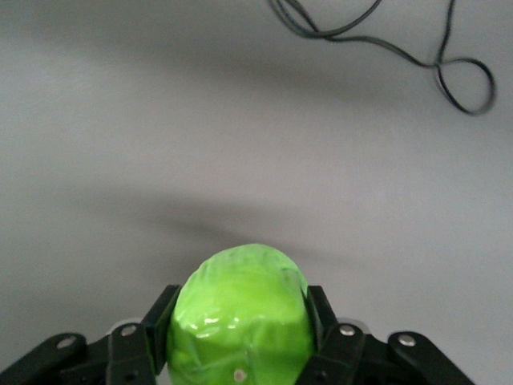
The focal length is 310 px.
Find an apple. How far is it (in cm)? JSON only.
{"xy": [240, 309], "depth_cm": 11.2}
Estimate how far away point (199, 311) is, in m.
0.115
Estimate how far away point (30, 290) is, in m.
0.385
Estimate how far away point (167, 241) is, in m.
0.369
